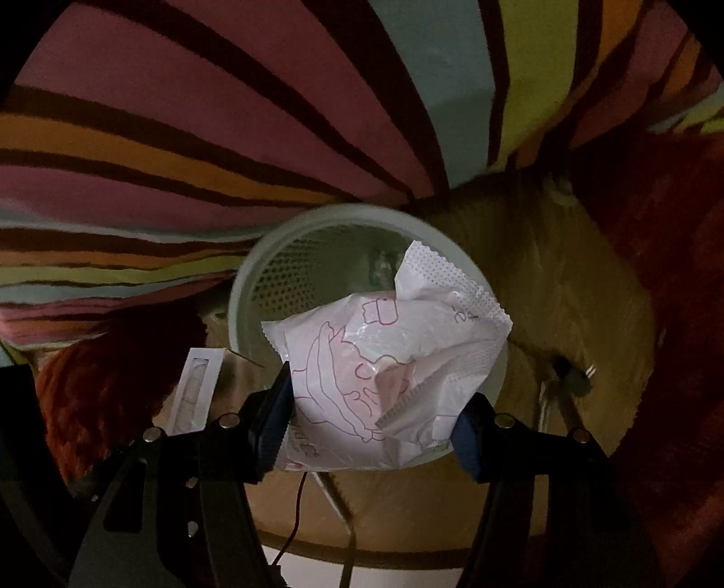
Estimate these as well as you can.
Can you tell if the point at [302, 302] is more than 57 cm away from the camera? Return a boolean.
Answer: false
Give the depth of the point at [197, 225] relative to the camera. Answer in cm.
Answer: Estimated at 13.1 cm.
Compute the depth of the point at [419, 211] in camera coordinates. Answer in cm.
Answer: 39.6 cm.
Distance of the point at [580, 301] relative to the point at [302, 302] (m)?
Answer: Around 0.428 m.
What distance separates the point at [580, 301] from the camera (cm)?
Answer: It's about 35.9 cm away.
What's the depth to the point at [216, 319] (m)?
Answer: Close to 0.504 m.
